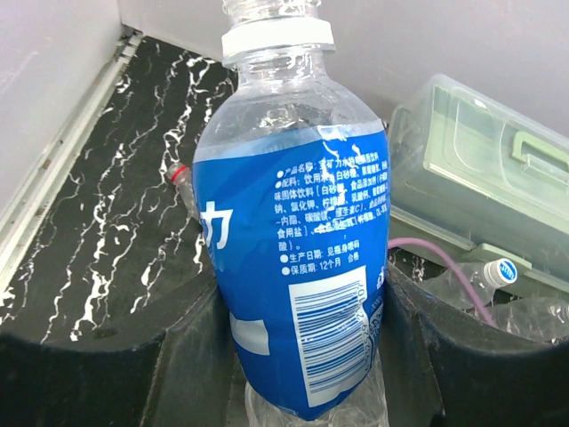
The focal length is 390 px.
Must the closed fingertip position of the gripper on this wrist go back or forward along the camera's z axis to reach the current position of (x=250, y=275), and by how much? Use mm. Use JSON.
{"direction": "back", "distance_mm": 51}

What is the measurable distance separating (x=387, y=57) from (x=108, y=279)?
560 millimetres

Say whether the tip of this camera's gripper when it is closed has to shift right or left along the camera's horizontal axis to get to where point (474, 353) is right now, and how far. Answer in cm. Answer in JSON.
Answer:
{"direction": "right", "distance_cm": 1.9}

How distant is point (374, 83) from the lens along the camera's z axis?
70.7 centimetres

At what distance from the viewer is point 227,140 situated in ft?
0.318

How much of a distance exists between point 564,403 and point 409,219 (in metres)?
0.531

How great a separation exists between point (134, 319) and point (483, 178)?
1.667 ft

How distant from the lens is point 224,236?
0.099m

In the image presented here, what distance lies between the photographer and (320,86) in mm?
101

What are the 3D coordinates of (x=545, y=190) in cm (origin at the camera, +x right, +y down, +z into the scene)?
(36.8, -3.2, 51.3)

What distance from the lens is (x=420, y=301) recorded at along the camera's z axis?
94 mm

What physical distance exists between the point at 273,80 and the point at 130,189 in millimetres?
529

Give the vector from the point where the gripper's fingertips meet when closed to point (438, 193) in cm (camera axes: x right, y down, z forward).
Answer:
(20.1, -4.6, 36.0)

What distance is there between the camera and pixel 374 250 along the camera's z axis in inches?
3.99

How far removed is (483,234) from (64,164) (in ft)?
2.020

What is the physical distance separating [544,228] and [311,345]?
53.4cm

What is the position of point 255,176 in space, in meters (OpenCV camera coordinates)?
(-0.007, -0.009, 0.091)

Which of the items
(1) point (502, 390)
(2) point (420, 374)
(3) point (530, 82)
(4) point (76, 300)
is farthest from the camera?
(3) point (530, 82)

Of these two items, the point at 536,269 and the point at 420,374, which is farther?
the point at 536,269

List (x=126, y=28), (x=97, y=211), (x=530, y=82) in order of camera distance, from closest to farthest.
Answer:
(x=97, y=211) < (x=530, y=82) < (x=126, y=28)

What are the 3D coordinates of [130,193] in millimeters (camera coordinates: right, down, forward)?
(-224, -29, 578)

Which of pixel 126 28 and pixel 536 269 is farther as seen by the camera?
pixel 126 28

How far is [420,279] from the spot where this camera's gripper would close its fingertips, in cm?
54.9

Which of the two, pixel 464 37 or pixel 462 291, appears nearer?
pixel 462 291

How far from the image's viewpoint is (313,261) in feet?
0.306

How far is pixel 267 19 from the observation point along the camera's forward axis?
0.323ft

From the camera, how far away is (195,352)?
3.56 inches
